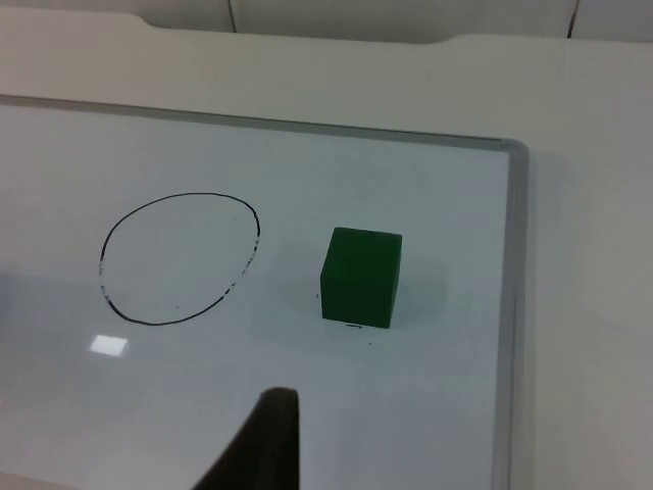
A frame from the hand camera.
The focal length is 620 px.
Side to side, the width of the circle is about 123 millimetres.
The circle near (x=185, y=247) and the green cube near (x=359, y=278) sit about 169 millimetres from each other.
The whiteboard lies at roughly 416 millimetres from the camera.
